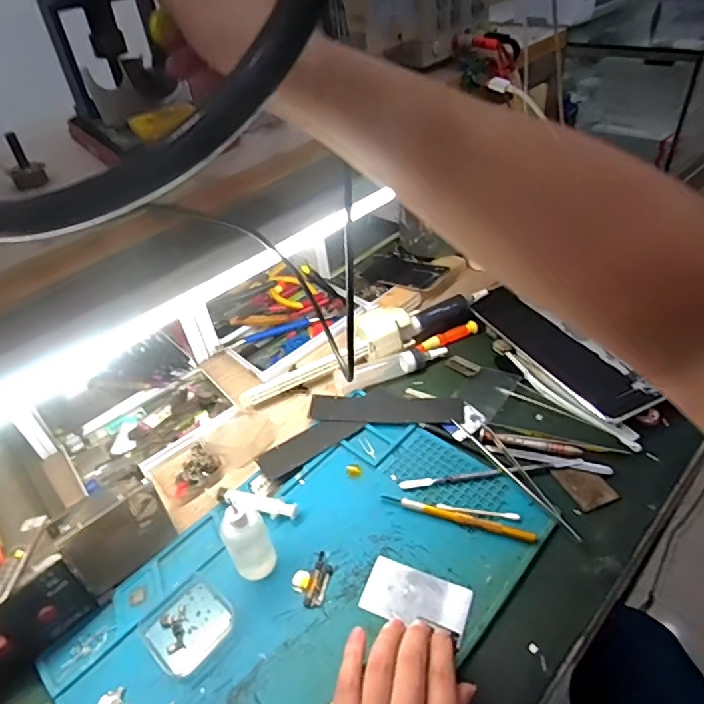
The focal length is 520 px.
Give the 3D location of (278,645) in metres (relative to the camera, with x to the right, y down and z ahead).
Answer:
(-0.057, 0.224, 0.399)

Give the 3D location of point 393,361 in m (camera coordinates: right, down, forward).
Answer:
(0.049, 0.012, 0.614)

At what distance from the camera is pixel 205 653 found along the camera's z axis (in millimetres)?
398

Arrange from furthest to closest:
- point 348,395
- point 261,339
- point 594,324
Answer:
point 261,339 → point 348,395 → point 594,324

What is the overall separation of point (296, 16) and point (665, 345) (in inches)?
7.98

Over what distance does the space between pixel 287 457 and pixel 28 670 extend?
0.857 ft

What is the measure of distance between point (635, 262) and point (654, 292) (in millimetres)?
15

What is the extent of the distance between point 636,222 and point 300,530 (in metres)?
0.373

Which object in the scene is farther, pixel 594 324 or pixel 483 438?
pixel 483 438

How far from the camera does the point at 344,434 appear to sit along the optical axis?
21.39 inches

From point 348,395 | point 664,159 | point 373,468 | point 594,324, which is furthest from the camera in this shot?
point 664,159

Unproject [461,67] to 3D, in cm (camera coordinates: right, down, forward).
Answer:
(10.3, -26.8, 48.2)

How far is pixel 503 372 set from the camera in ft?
1.924

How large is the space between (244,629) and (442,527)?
183 mm

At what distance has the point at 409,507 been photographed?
47.2 cm

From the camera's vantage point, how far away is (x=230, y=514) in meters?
0.399

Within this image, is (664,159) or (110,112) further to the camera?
(664,159)

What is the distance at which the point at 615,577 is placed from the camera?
0.412m

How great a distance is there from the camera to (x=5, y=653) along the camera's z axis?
371 mm

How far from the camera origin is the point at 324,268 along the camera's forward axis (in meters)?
0.752

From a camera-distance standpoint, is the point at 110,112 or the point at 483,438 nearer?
the point at 110,112

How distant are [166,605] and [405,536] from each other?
20.7 cm

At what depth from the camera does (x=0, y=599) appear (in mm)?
352
